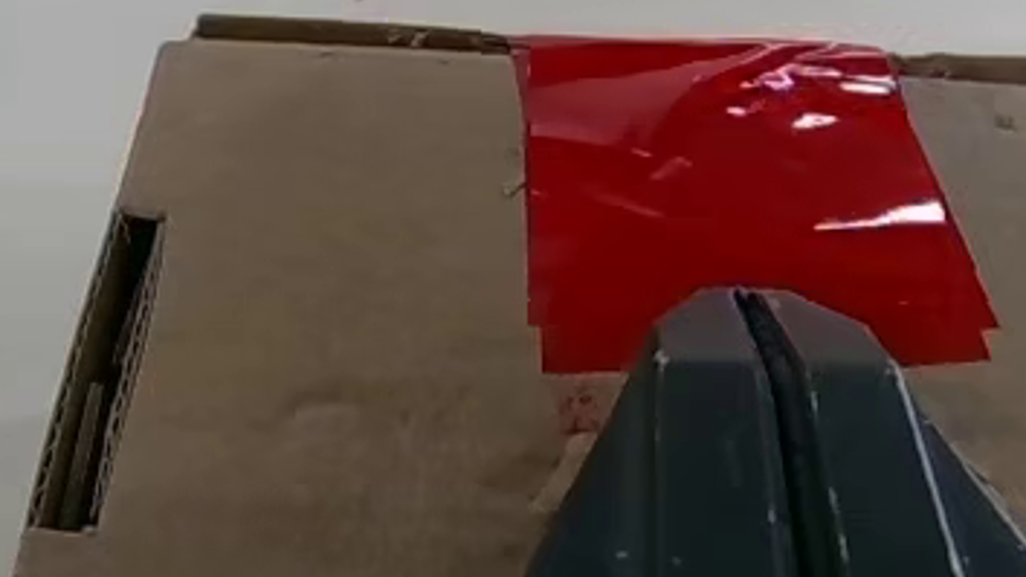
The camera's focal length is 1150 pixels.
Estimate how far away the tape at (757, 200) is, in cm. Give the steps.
Real size ≈ 4.6 cm
Opposite edges: (526, 206), (943, 196)
Size in the image = sqrt((943 - 526)^2 + (206 - 196)^2) = 417 px
Distance = focal length * real size / size in the image = 1150 * 4.6 / 417 = 12.7 cm
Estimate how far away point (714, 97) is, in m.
0.130
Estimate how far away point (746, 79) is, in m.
0.132
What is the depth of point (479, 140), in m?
0.120
